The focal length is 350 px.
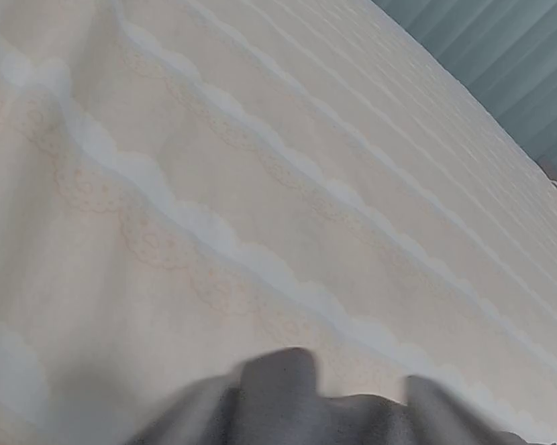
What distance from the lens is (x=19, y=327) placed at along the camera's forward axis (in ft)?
0.25

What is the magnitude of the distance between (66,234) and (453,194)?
0.32 meters

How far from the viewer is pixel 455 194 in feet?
1.03

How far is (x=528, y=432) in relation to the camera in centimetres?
16.9

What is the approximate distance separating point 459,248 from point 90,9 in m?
0.29

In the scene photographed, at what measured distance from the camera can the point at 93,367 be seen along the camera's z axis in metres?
0.08

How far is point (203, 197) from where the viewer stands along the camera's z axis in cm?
13.5

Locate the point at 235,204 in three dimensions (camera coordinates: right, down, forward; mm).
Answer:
(-18, -7, 143)

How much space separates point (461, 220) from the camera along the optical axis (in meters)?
0.28

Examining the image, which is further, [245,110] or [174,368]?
[245,110]

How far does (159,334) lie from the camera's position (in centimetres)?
9.7

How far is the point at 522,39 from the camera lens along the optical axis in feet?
3.61

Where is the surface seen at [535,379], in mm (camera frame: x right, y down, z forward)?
(190, 122, 208)

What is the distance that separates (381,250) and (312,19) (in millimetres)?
316

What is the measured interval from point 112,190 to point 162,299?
0.04m

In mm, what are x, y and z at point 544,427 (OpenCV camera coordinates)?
(181, 148, 180)

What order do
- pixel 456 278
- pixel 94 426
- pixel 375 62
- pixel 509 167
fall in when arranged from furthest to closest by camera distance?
pixel 509 167 > pixel 375 62 > pixel 456 278 > pixel 94 426

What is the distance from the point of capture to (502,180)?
1.667 feet

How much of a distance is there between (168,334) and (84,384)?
0.03 m

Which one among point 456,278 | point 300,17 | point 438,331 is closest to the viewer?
point 438,331

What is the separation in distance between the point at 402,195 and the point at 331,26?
0.952ft

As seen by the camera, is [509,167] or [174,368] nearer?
[174,368]

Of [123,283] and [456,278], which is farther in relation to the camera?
[456,278]
